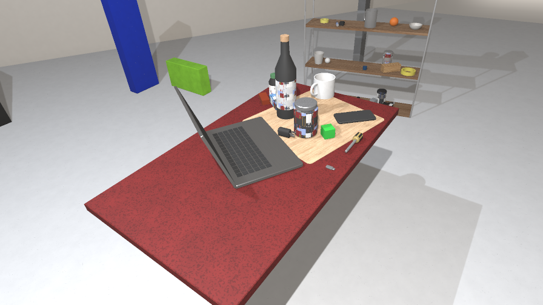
The screwdriver at column 355, row 140 has a depth from the camera of 109 cm.
From the viewpoint of this photo, the mug at column 323, row 87 is 133 cm away.
Of the phone at column 354, row 117 and point column 51, row 187, the one sitting further away is point column 51, row 187.
Comparing point column 273, row 106 with point column 276, row 162, the nearer to the camera is point column 276, row 162.
